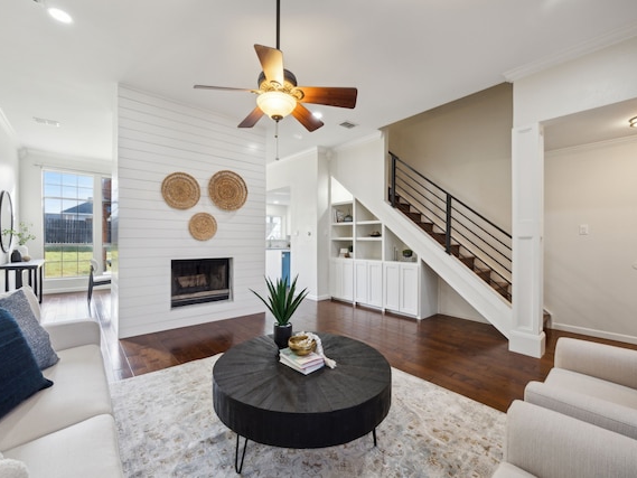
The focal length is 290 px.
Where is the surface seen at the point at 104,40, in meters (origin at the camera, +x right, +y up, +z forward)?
(-2.00, 1.85, 2.63)

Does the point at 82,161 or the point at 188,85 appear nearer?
the point at 188,85

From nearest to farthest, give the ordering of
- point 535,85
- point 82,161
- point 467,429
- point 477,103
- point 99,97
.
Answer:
point 467,429
point 535,85
point 99,97
point 477,103
point 82,161

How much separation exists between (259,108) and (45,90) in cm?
331

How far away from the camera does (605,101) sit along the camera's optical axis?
2.75m

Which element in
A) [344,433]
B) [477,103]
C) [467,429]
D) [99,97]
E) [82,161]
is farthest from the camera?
[82,161]

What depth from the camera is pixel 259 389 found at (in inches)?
59.7

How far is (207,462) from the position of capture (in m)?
1.60

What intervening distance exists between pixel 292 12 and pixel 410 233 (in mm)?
3313

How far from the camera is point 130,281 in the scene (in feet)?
11.6

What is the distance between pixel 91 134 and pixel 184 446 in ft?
18.5

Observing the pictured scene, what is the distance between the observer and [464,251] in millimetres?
4778

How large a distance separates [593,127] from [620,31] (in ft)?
3.76

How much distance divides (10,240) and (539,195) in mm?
7932

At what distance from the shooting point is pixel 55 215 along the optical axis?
6276mm

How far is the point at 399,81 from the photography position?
11.1 ft

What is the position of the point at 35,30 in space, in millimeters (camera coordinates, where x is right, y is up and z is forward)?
(-2527, 1855, 2490)

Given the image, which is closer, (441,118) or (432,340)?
(432,340)

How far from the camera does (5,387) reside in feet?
4.01

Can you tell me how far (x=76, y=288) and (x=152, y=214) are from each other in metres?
4.59

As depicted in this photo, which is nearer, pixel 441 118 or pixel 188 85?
pixel 188 85

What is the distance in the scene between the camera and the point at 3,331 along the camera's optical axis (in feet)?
4.35

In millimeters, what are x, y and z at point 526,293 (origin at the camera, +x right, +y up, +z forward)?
(2247, -594, 3234)
